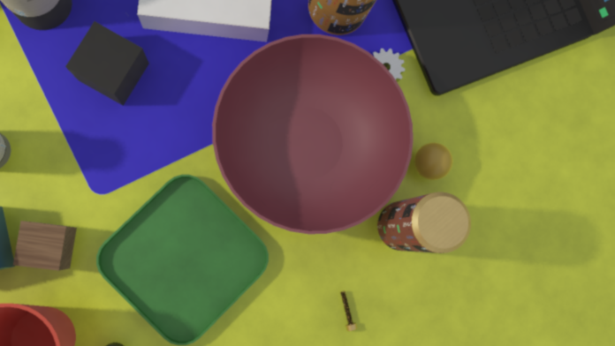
Prompt: how far away is the can located at (425, 223) from the ball located at (433, 161)
Use a full sentence.
Response: The segment joining the ball located at (433, 161) and the can located at (425, 223) has a length of 4.9 in.

Prompt: Range to the ball located at (433, 161)? Use a full sentence.
Response: The camera depth at the ball located at (433, 161) is 25.2 in.

Prompt: Estimate the true distance between pixel (468, 19) and pixel (586, 56). Use a full sentence.
Response: A straight line from pixel (468, 19) to pixel (586, 56) would be 5.8 in long.

Prompt: i need the depth for the can located at (425, 223)
Use a full sentence.
Response: The can located at (425, 223) is at a depth of 21.0 in.

Prompt: Depth check: which is nearer the camera, pixel (301, 188) or pixel (11, 312)? Use a full sentence.
Response: Between pixel (11, 312) and pixel (301, 188), the nearer to the camera turns out to be pixel (11, 312).

Prompt: How far is pixel (602, 115) from me, looking through this camera? Use a full sentence.
Response: The estimated depth of pixel (602, 115) from the camera is 28.0 in.

Prompt: Give me the direct distance from pixel (200, 289) to pixel (301, 188). Use a full sentence.
Response: The distance of pixel (200, 289) from pixel (301, 188) is about 5.8 in.

